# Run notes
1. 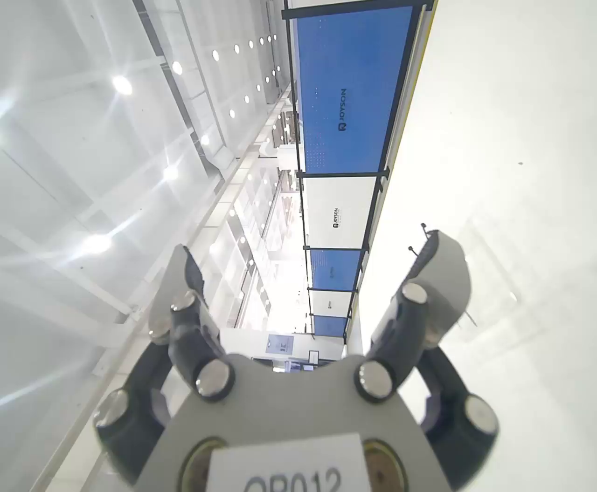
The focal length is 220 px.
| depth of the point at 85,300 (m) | 2.89 |
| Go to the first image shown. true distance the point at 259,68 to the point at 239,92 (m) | 1.02 |
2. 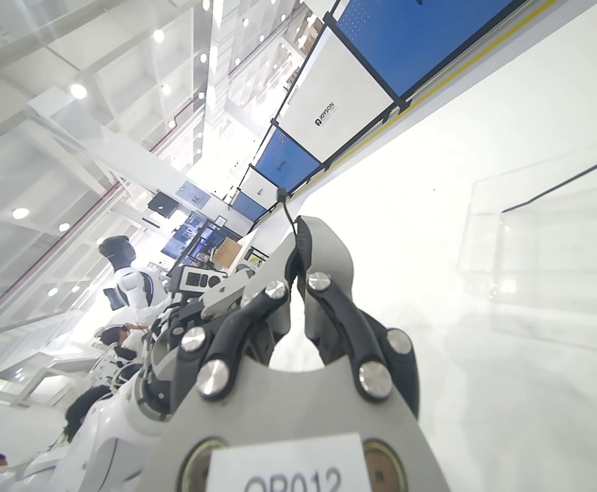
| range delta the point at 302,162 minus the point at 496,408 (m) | 3.22 |
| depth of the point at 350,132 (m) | 2.61 |
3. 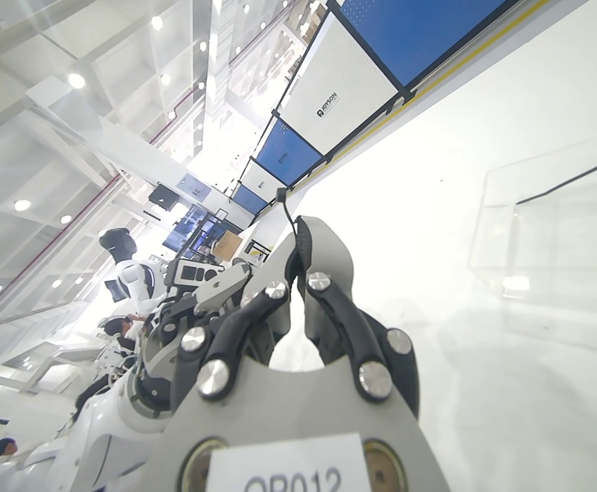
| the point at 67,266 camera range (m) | 4.51 |
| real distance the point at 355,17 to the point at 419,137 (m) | 2.14 |
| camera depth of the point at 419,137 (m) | 0.36 |
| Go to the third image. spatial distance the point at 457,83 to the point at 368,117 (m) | 1.01 |
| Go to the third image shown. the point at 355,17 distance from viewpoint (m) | 1.73 |
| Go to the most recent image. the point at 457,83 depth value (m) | 1.52 |
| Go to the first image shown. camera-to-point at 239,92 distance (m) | 5.22 |
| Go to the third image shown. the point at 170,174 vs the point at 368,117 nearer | point at 368,117 |
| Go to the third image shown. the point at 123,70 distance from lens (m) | 3.82 |
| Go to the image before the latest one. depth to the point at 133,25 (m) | 3.48 |
